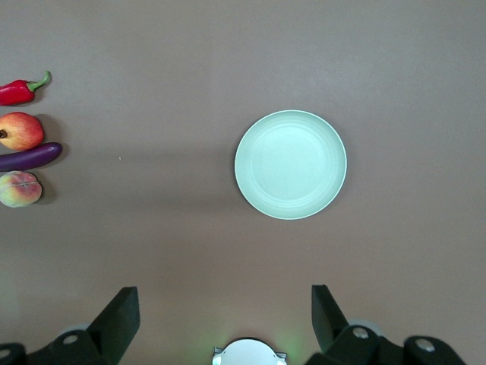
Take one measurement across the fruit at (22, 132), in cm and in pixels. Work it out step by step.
Real size ≈ 7.6 cm
Opposite edges: (22, 112), (22, 150)
Size in pixels = 150 − 112 = 38 px
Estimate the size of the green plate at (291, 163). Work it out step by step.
Real size ≈ 22.5 cm
Opposite edges: (235, 165), (346, 165)
Size in pixels = 346 − 235 = 111 px
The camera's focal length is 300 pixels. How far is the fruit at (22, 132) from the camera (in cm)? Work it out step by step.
Depth = focal length × real size / size in pixels = 300 × 7.6 / 38 = 60.0 cm
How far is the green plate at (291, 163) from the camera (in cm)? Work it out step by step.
Depth = focal length × real size / size in pixels = 300 × 22.5 / 111 = 60.8 cm
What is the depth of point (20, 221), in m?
0.696
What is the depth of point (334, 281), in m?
0.671
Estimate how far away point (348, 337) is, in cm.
10.2
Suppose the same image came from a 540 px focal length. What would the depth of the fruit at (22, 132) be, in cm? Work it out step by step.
Depth = focal length × real size / size in pixels = 540 × 7.6 / 38 = 108.0 cm
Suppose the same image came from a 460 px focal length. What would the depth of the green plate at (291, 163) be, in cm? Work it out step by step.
Depth = focal length × real size / size in pixels = 460 × 22.5 / 111 = 93.2 cm
